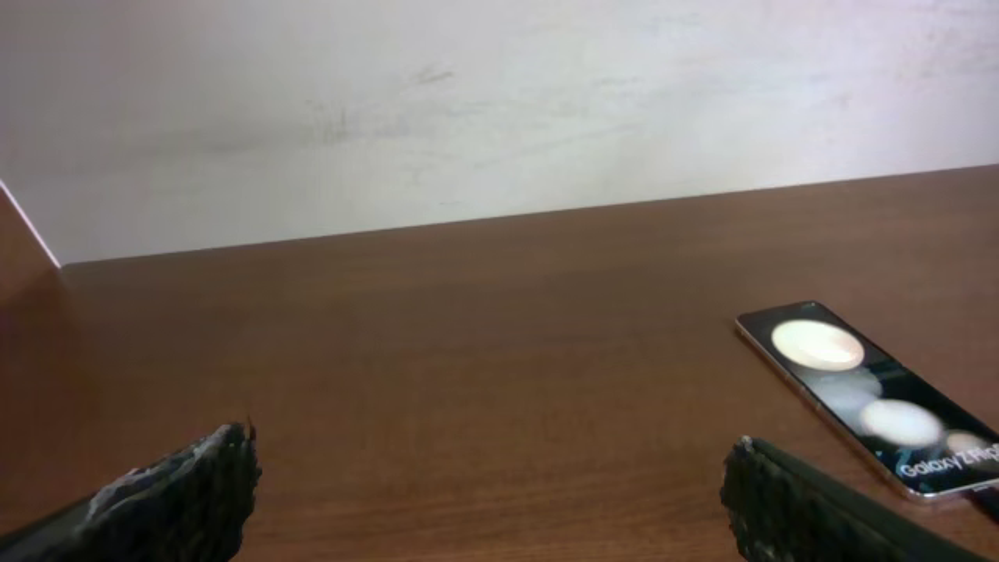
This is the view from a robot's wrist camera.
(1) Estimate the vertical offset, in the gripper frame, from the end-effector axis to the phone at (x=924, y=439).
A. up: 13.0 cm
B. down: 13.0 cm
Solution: B.
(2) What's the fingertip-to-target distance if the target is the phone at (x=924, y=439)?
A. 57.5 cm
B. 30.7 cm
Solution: B.
